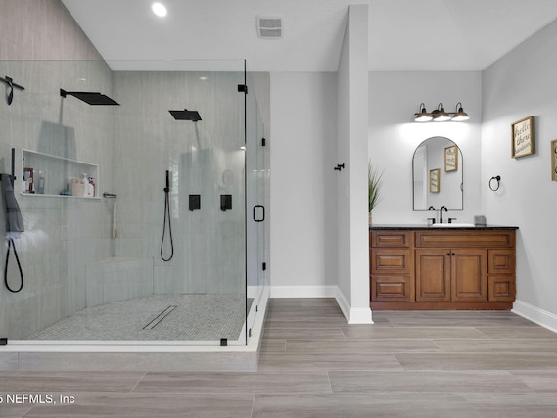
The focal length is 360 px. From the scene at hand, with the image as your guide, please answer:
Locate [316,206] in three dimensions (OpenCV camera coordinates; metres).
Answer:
(0.44, -0.03, 4.19)

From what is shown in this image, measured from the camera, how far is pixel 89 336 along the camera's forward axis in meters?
2.30

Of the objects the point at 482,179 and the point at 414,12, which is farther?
the point at 482,179

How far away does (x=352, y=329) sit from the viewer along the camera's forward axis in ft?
9.72

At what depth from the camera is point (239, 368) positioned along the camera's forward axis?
2.15 m

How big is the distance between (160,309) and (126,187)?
0.81 m

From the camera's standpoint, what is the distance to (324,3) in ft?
9.94

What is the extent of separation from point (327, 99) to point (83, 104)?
8.66 feet

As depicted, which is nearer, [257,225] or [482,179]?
[257,225]

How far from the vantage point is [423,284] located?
11.5 feet

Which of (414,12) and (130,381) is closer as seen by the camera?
(130,381)

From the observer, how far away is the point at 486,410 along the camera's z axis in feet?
5.68

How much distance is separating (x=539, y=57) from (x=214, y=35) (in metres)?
2.93

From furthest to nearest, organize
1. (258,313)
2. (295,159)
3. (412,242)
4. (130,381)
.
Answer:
(295,159)
(412,242)
(258,313)
(130,381)

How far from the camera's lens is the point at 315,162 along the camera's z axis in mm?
4194

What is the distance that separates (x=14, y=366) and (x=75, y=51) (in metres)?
2.63

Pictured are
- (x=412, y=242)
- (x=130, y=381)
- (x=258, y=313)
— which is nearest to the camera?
(x=130, y=381)

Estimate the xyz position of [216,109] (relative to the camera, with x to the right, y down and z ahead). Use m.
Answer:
(-0.41, -0.66, 2.39)

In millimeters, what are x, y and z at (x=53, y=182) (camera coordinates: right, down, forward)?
(-1534, -180, 2483)

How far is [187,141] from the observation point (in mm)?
2364

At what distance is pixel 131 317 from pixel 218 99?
1.51 meters

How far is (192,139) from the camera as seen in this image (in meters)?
2.37

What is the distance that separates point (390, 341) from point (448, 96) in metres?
2.91
